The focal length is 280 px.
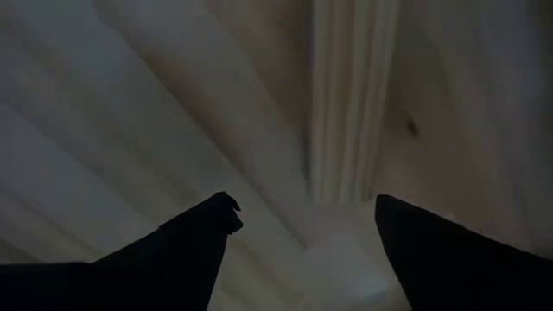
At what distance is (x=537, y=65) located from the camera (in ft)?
0.331

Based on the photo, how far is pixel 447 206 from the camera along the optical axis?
0.134 m

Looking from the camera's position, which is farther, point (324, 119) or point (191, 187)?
point (191, 187)

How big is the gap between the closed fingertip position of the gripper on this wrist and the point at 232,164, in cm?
3.5

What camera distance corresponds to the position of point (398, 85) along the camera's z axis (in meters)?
0.103

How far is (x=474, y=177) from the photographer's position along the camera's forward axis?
0.126 metres

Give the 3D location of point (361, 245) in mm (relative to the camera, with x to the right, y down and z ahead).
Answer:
(43, 46, 146)

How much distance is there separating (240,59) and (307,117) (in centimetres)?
3.2

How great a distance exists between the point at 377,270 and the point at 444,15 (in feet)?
0.420

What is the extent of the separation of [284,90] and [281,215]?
0.198 ft

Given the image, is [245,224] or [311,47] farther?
[245,224]

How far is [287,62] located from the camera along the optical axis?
0.097 metres

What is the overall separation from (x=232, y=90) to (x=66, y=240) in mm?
113

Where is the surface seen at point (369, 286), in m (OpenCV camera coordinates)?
(0.053, 0.076, 0.163)

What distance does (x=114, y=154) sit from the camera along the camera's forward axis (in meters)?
0.112

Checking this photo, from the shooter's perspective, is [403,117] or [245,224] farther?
[245,224]

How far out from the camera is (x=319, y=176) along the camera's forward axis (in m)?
0.109

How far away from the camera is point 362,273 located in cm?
15.7

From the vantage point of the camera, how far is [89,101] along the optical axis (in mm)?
101

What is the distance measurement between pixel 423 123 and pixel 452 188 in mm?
40

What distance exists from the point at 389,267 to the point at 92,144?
0.158 metres

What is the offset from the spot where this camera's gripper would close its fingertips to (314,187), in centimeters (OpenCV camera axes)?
(0.4, -0.6, 0.3)

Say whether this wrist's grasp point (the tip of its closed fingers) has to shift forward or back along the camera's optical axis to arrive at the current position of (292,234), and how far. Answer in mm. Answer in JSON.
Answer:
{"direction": "forward", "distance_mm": 30}

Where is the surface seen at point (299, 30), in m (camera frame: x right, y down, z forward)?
(0.007, -0.042, 0.092)

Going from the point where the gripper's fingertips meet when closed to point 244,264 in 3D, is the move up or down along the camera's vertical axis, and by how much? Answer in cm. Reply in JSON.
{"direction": "down", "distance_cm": 3.9}
